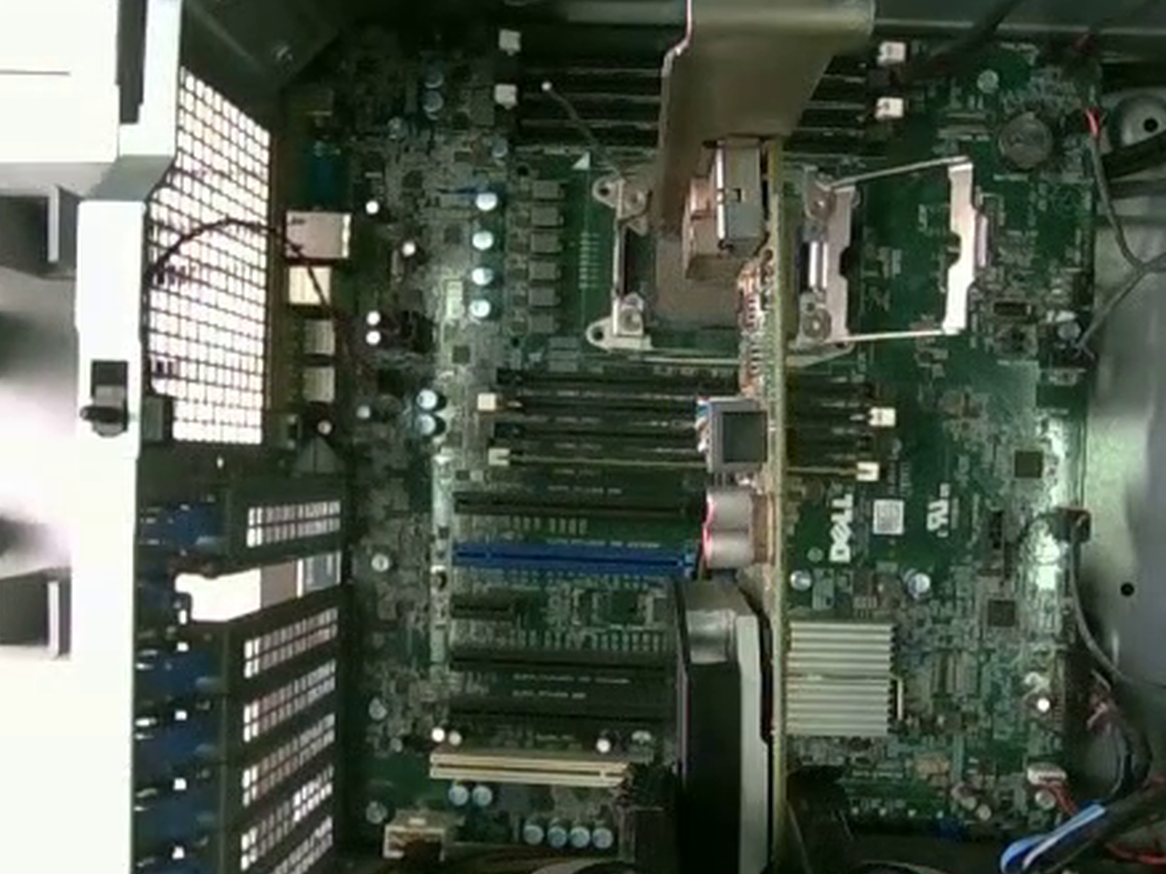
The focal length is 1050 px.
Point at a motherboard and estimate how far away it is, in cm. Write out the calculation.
Position in the image: (524, 394)
Edge pixels: (328, 444), (1082, 444)
Apparent span = 1082 - 328 = 754 px
Real span: about 29.6 cm
Depth = focal length * real span / apparent span = 1050 * 29.6 / 754 = 41.2 cm
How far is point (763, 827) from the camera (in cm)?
13.8
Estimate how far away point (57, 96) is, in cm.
43.2
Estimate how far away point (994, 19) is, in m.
0.360
